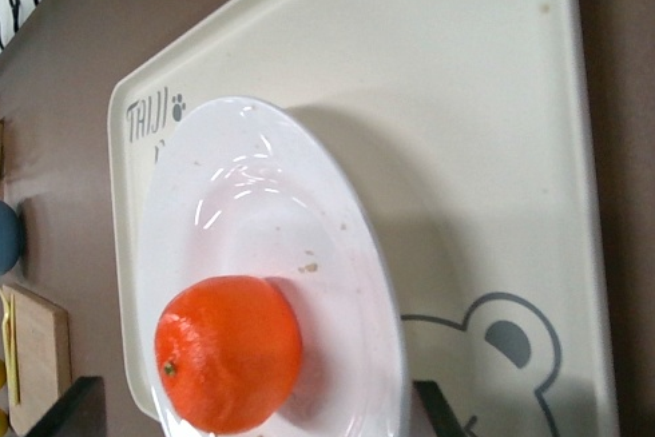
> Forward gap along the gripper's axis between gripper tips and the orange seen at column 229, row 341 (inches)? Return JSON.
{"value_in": 2.0}
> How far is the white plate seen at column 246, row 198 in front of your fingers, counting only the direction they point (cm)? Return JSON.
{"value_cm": 10.4}
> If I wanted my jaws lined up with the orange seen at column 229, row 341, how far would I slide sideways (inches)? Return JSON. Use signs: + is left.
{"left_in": 0.6}
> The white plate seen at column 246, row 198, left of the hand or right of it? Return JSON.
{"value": "left"}
